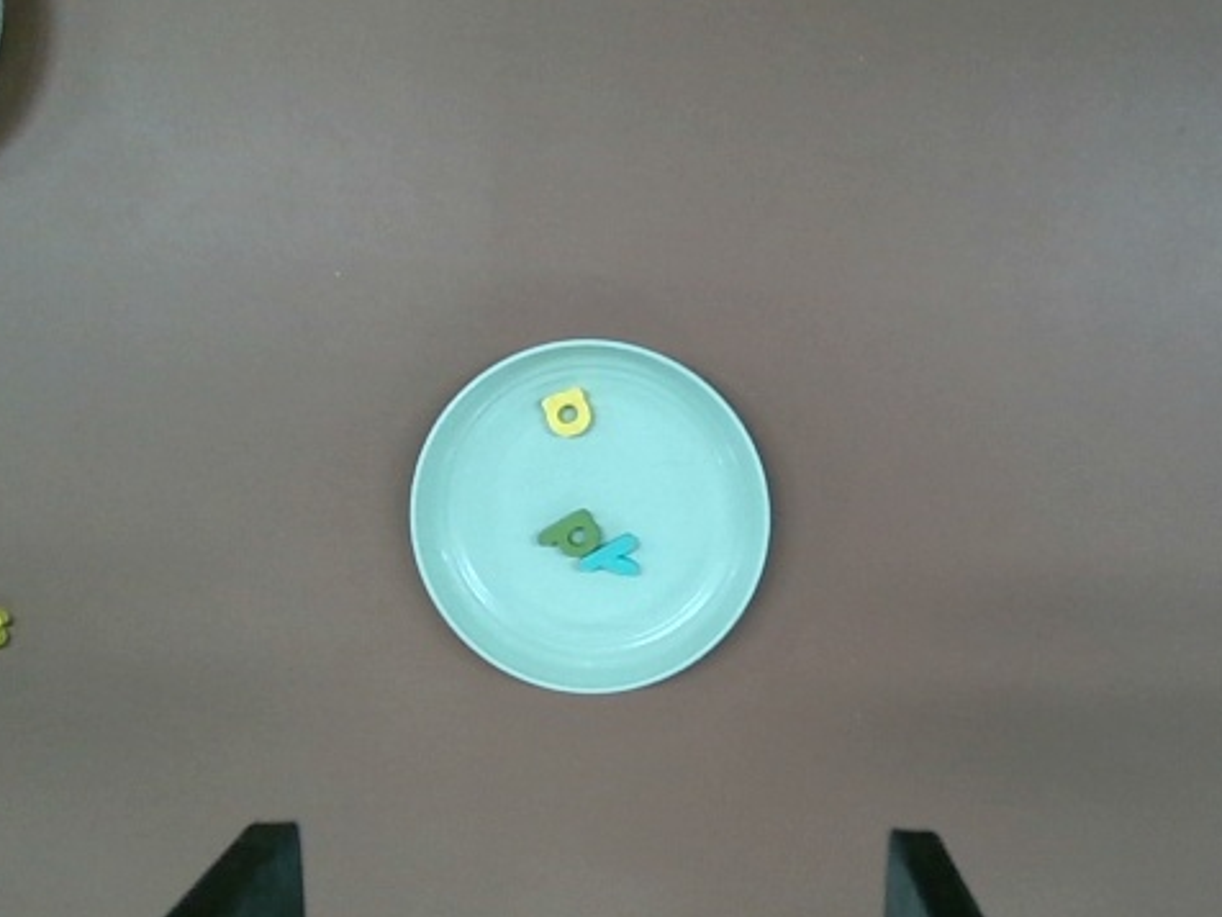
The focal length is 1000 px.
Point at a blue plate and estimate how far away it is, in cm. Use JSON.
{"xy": [666, 471], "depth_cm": 56.4}
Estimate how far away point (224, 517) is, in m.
0.575
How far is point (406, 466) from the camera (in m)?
0.569
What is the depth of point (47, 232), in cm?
55.0
